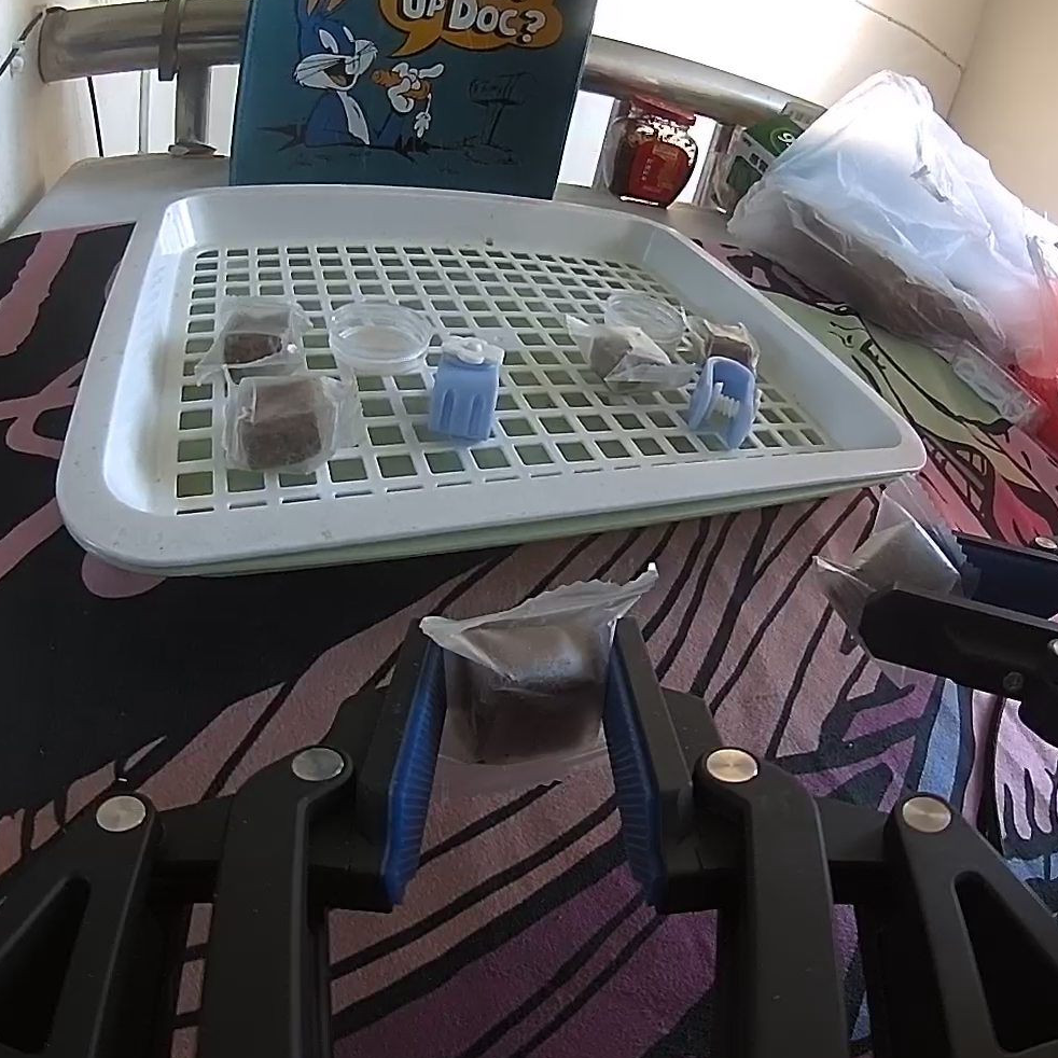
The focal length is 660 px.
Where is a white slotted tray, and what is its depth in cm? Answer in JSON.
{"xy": [407, 239], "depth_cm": 34.6}
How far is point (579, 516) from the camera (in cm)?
16.8
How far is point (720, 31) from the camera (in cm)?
151.9
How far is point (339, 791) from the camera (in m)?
0.07
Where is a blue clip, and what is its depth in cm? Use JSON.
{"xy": [725, 394], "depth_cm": 26.4}
